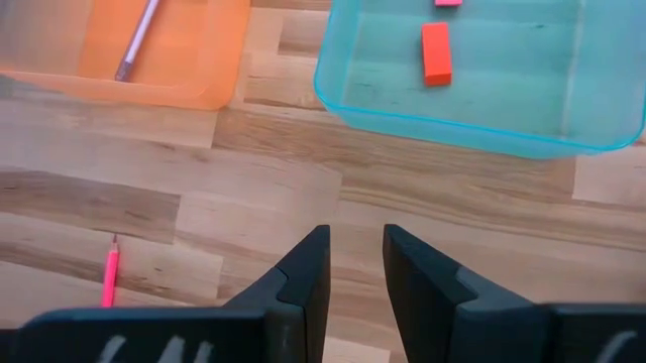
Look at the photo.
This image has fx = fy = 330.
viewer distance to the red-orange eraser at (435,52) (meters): 0.256
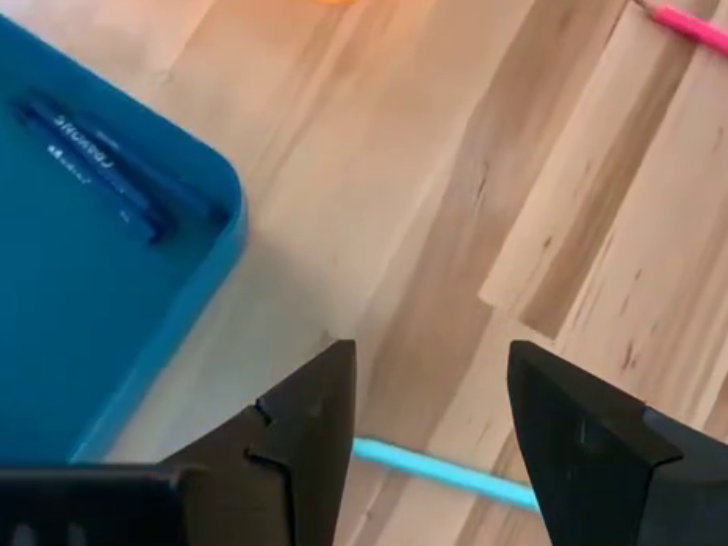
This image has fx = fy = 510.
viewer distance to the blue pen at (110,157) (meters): 0.236
